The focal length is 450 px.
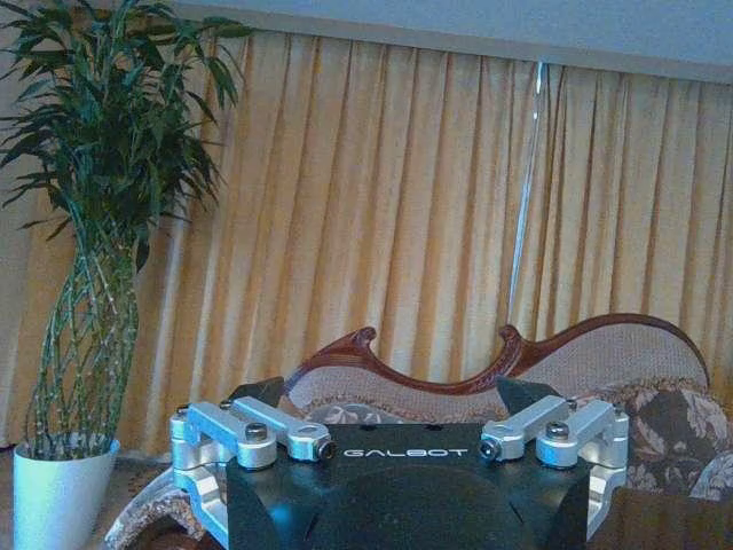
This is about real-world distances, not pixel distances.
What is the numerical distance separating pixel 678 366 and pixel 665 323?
183 mm

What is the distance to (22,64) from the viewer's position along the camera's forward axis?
205.2 centimetres

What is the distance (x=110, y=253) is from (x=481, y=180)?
1729 mm

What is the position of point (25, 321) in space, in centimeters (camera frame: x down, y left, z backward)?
(20.8, 175.7, -228.3)

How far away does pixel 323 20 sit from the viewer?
2194 millimetres

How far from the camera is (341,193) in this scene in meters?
2.330

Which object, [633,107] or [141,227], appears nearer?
[141,227]

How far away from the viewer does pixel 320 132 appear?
2344 mm

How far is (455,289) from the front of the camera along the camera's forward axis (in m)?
2.309

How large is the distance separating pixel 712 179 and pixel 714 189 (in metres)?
0.055

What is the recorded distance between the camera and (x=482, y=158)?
233.5 centimetres

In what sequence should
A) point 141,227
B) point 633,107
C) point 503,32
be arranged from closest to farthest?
point 141,227 → point 503,32 → point 633,107

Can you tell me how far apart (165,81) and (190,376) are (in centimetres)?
136.6

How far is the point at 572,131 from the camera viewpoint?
2361 millimetres

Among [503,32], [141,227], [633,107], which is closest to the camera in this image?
[141,227]

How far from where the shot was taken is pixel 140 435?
89.12 inches

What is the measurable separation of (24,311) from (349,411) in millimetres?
1893

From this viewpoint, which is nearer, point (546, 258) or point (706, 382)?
point (706, 382)

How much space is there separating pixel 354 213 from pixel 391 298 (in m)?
0.474

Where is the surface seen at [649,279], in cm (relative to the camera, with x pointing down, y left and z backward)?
(-0.9, -146.3, -233.5)

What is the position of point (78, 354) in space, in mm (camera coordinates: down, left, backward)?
(284, 1117, -1717)

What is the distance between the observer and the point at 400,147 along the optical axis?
233.7 cm

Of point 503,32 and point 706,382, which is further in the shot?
point 503,32
